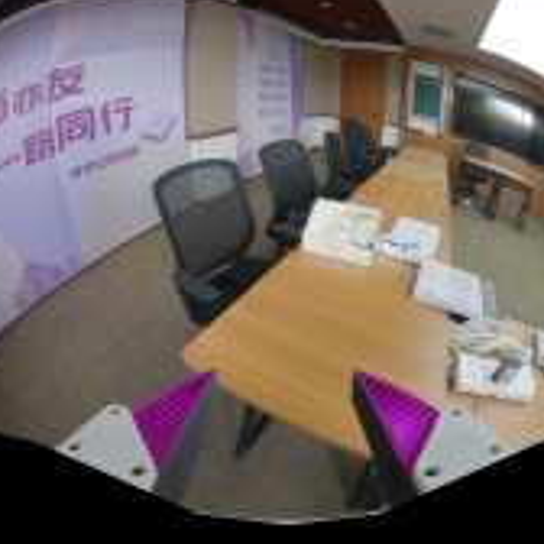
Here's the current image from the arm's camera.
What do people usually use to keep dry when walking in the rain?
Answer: An umbrella
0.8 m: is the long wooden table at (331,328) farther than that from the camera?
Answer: Nope.
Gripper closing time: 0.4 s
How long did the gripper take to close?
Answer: 0.4 s
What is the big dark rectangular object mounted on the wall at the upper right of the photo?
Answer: A large screen
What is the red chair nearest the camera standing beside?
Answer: The chair nearest the camera is black, not red, and it stands beside the wooden table.
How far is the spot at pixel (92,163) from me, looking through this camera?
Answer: 1.75 m.
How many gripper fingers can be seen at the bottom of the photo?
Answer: Two
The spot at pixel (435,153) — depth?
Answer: 2.75 m.
